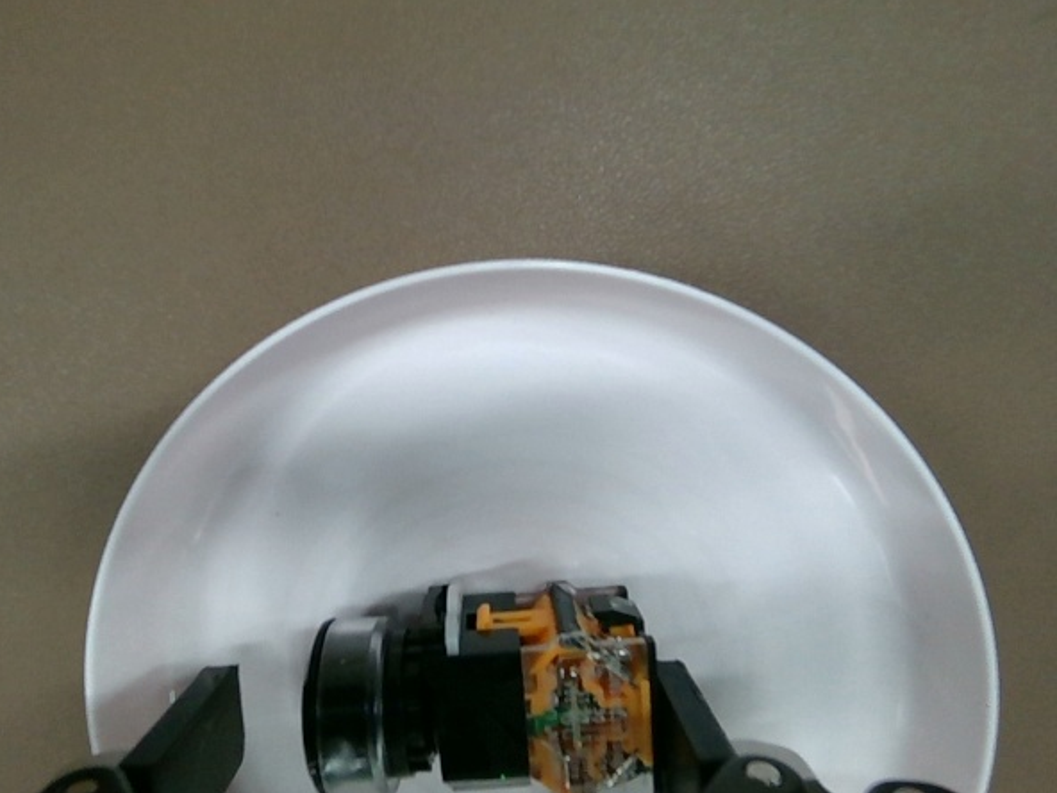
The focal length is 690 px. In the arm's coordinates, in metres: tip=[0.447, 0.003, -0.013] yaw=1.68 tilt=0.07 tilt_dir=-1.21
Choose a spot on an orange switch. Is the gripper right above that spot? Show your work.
Orange switch: pixel (504, 699)
Spot straight below the gripper: (444, 675)
Gap right in the picture: about 0.015 m
Gap up in the picture: about 0.012 m, after correcting for the viewing angle (in raw pixels, the point is below the landing spot)
Picture right, in the arm's axes = (cos(yaw), sin(yaw)) = (cos(1.68), sin(1.68)) = (-0.109, 0.994)
Picture up, in the arm's axes = (-sin(yaw), cos(yaw)) = (-0.994, -0.109)
Move = gap right * picture right + gap up * picture up = 0.015 * (-0.109, 0.994) + 0.012 * (-0.994, -0.109) = (-0.014, 0.014) m
Goal = tip + move = (0.447, 0.003) + (-0.014, 0.014) = (0.433, 0.017) m
Distance to move = sqrt((-0.014)^2 + 0.014^2) = 0.01980 m
Lined up (within 0.02 m)? 0.01980 < 0.02, so yes
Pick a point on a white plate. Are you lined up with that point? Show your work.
White plate: pixel (540, 388)
Spot straight below the gripper: (444, 675)
Gap right in the picture: about 0.023 m
Gap up in the picture: about 0.070 m
Picture right, in the arm's axes = (cos(yaw), sin(yaw)) = (cos(1.68), sin(1.68)) = (-0.109, 0.994)
Picture up, in the arm's axes = (-sin(yaw), cos(yaw)) = (-0.994, -0.109)
Move = gap right * picture right + gap up * picture up = 0.023 * (-0.109, 0.994) + 0.070 * (-0.994, -0.109) = (-0.072, 0.015) m
Goal = tip + move = (0.447, 0.003) + (-0.072, 0.015) = (0.375, 0.018) m
Distance to move = sqrt((-0.072)^2 + 0.015^2) = 0.074 m
Lined up (within 0.02 m)? 0.074 >= 0.02, so no
